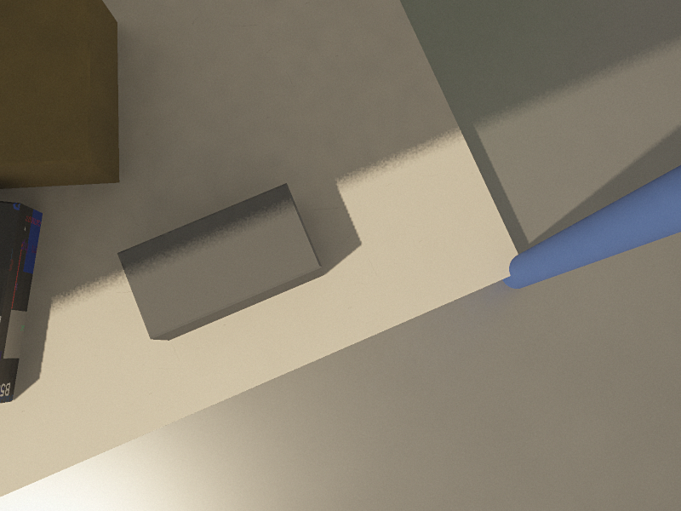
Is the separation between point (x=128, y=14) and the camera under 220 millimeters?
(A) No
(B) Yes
A

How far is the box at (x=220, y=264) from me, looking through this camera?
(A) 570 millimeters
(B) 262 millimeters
B

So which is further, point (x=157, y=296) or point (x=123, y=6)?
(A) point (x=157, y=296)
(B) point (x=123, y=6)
B

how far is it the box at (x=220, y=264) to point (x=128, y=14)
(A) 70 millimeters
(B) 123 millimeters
B

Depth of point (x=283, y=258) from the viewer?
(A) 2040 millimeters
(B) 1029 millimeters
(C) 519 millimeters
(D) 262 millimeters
D

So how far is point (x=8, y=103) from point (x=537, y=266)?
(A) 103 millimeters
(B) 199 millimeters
B

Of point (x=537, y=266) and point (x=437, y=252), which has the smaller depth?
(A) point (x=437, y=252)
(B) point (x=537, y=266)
B

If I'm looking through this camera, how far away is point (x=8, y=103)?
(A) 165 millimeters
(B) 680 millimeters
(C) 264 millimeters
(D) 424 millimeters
C

